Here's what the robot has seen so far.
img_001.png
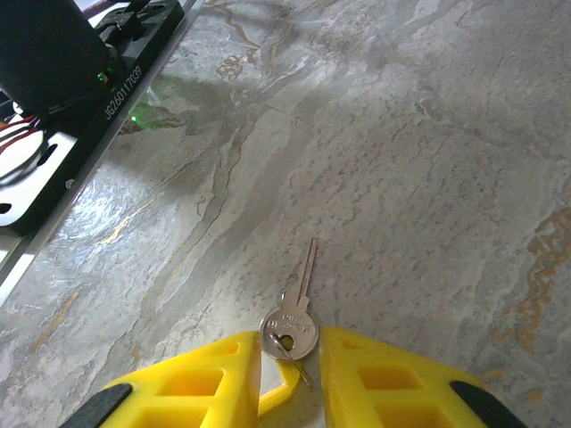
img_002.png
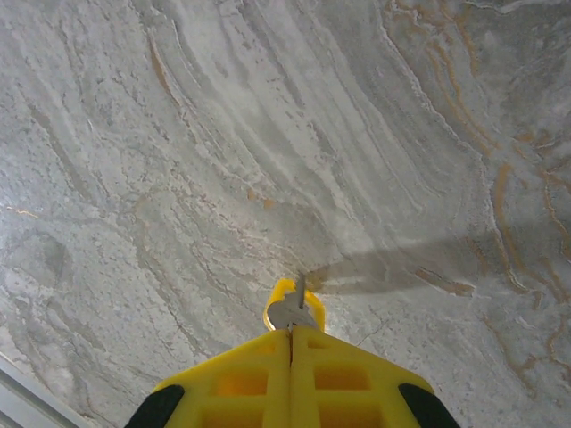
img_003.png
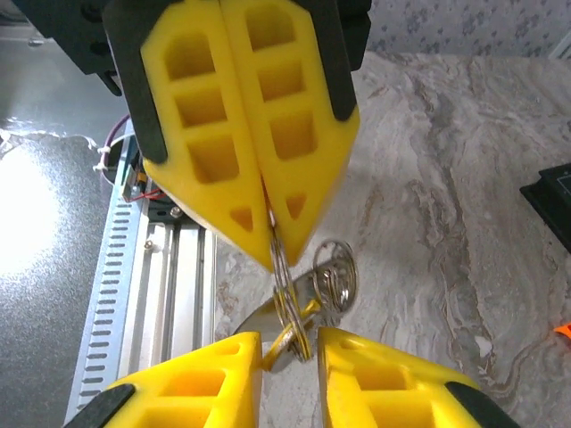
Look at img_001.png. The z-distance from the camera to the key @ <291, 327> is 10.7 centimeters.
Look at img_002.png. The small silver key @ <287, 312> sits 10.2 centimeters from the camera.
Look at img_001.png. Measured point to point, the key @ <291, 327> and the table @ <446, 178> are 7.6 centimeters apart.
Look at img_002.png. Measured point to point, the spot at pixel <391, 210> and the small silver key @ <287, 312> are 5.8 centimeters apart.
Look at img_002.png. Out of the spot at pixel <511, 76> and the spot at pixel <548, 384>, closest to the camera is the spot at pixel <511, 76>.
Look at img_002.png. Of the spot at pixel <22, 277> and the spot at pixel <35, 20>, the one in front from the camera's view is the spot at pixel <35, 20>.
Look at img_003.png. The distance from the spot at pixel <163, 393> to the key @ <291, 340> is 4.1 centimeters.
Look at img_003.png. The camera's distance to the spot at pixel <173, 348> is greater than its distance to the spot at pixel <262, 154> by 26.9 centimeters.
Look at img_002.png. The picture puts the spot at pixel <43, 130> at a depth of 14.2 centimeters.
